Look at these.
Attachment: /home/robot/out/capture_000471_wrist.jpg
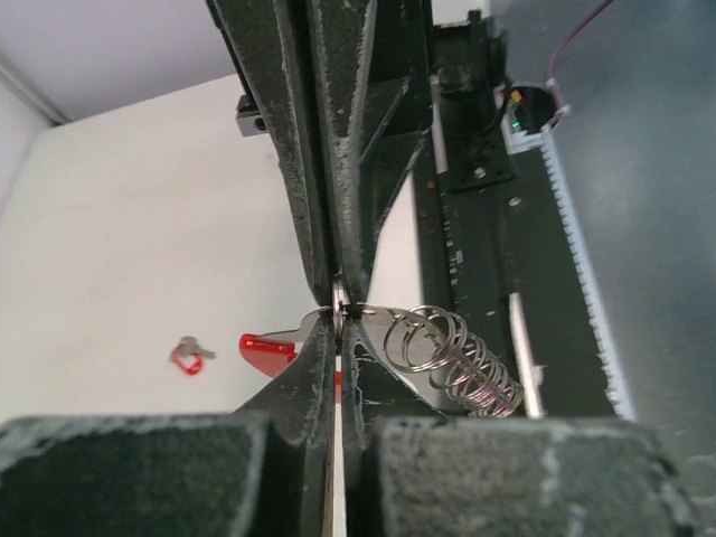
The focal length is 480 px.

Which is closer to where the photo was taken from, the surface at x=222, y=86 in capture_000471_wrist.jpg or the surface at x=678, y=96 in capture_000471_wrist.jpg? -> The surface at x=678, y=96 in capture_000471_wrist.jpg.
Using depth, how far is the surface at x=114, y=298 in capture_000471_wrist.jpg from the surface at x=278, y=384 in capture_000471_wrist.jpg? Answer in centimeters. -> 61.5 centimeters.
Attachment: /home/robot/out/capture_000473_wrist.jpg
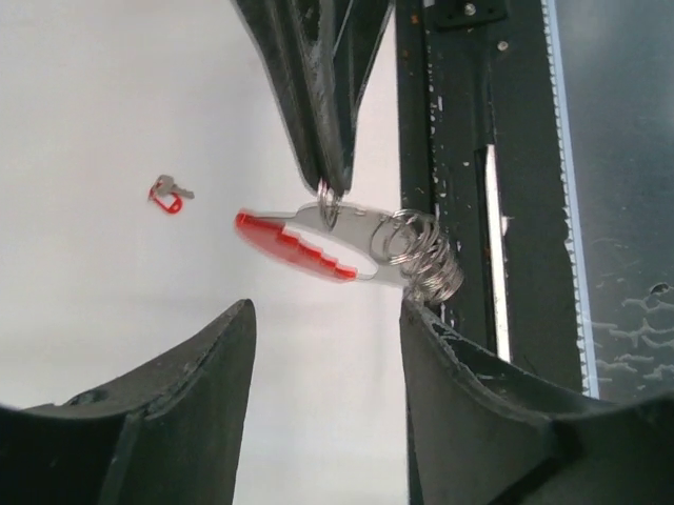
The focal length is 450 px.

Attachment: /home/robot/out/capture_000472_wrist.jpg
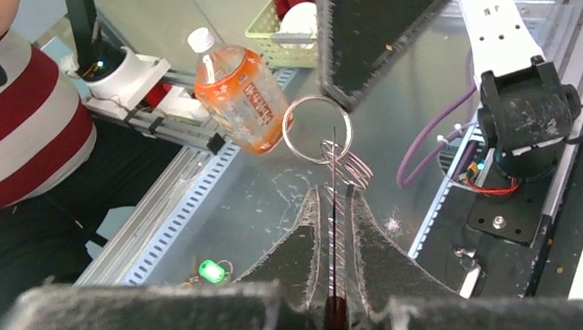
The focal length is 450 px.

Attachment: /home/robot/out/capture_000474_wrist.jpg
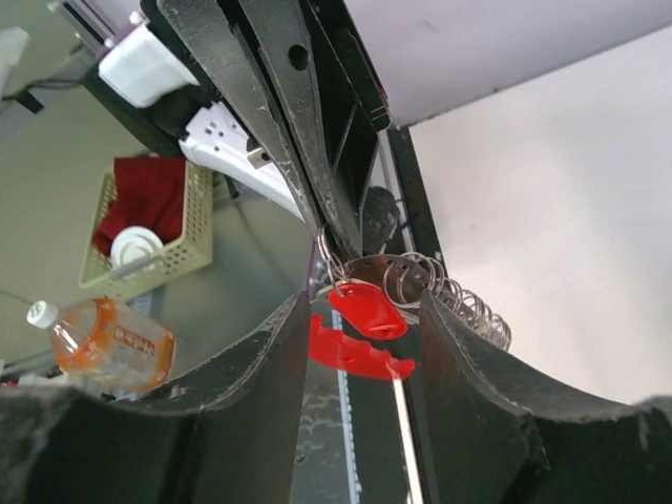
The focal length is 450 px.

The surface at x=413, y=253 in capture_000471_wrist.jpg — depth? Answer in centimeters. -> 53.1 centimeters.
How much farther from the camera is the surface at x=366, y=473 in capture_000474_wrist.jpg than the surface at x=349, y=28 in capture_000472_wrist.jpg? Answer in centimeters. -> 36.2 centimeters.
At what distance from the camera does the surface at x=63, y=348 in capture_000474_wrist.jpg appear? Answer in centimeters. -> 58.5 centimeters.
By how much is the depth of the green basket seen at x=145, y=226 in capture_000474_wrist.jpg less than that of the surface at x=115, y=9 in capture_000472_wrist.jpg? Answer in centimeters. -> 100.2 centimeters.
